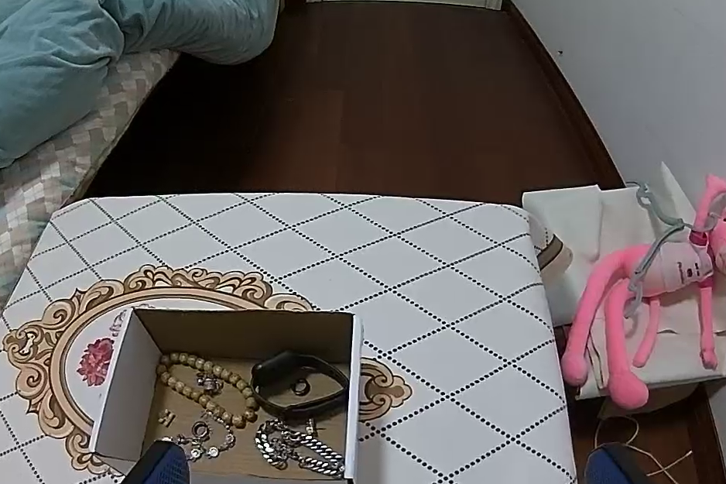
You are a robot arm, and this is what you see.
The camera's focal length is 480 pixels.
Question: Were the pink plush toy at (683, 263) and the black strap at (271, 375) swapped, would the camera then see the black strap at (271, 375) to the right or left of the pink plush toy at (683, 263)?
Answer: right

Question: With pixel x growing to the right, is the x of the pink plush toy at (683, 263) minus the x of the black strap at (271, 375) positive or negative?
Answer: positive

